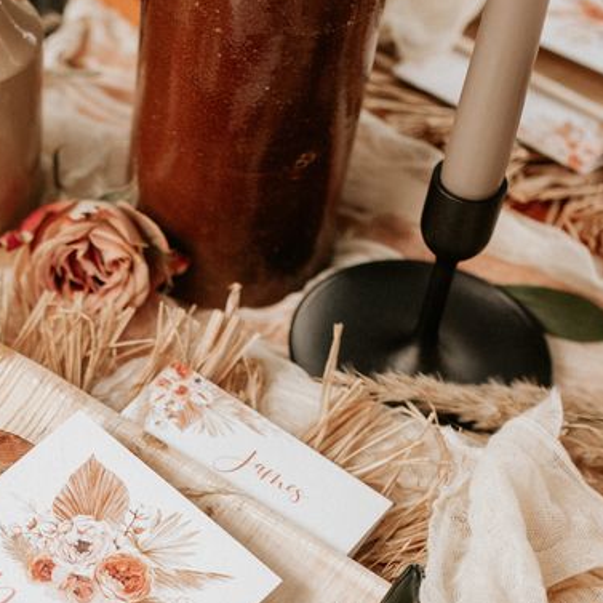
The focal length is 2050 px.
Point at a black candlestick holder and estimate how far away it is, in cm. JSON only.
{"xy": [424, 309], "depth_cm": 76.0}
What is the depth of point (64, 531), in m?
0.670
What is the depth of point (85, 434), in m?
0.691
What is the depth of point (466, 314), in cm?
78.8
